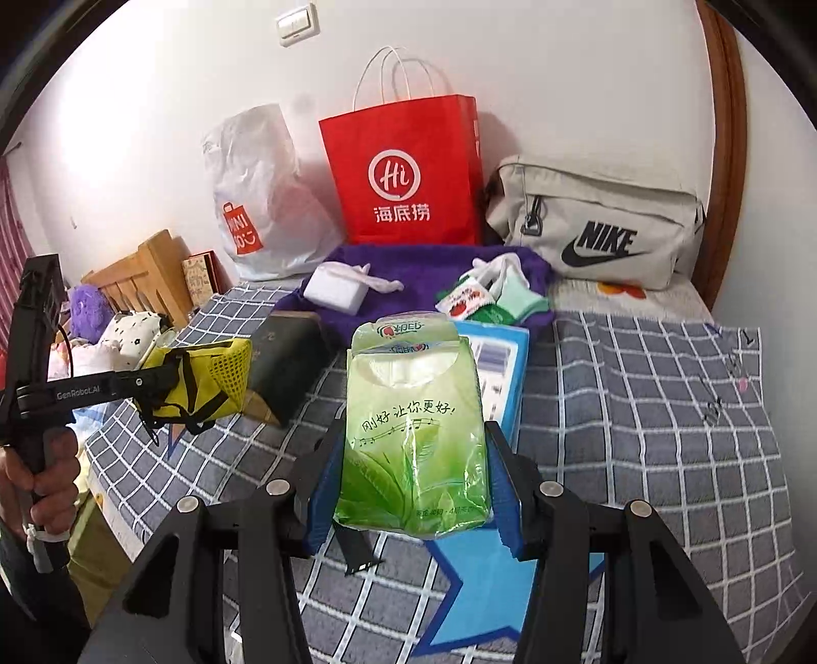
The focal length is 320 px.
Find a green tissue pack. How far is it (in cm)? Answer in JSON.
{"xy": [413, 434], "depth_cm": 10.2}
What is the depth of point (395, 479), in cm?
9.5
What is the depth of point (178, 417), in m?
0.17
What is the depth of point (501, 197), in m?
0.46
